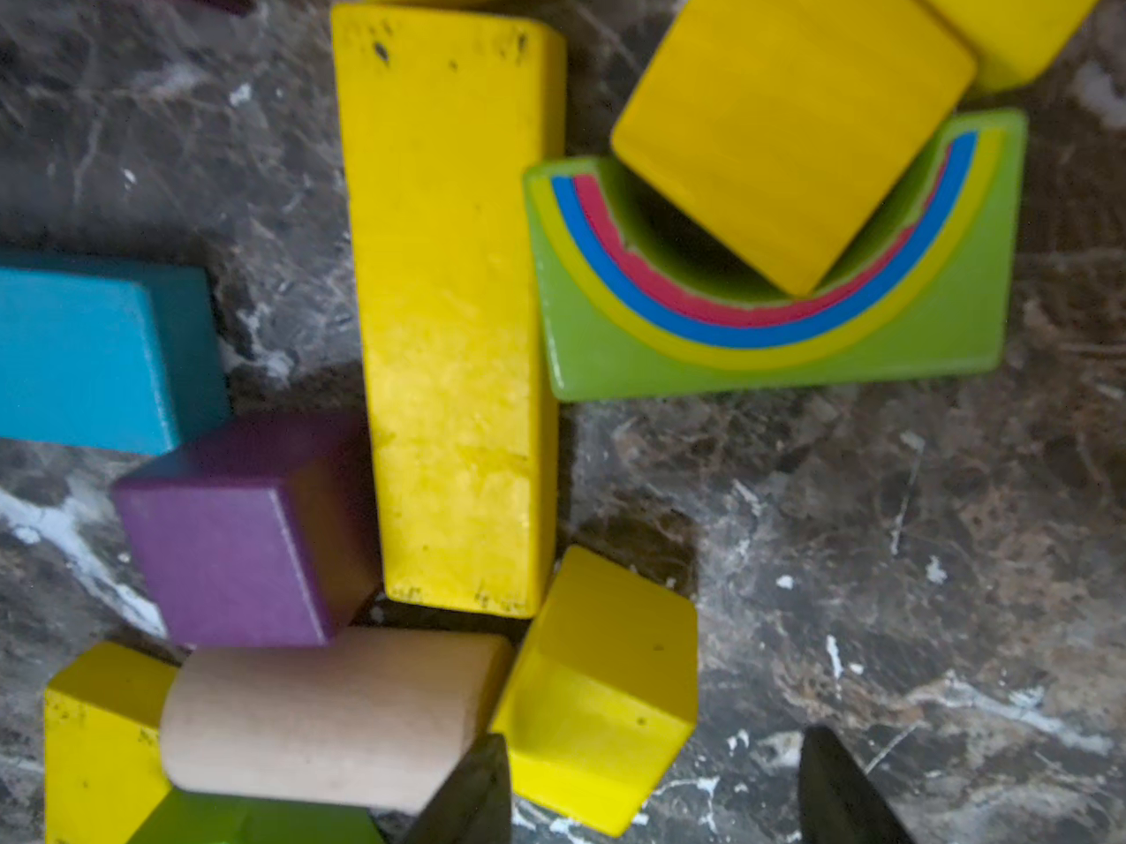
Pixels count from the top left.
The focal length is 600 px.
Prompt: In the real world, how wide is the small yellow block at 594,717? (in cm)
Response: 3.1 centimetres

Prompt: What depth would a depth sensor at the camera report for the small yellow block at 594,717? (in cm)
Response: 9.8 centimetres

Prompt: What's the camera's distance to the bare wooden cylinder? (in cm)
Response: 10.9 centimetres

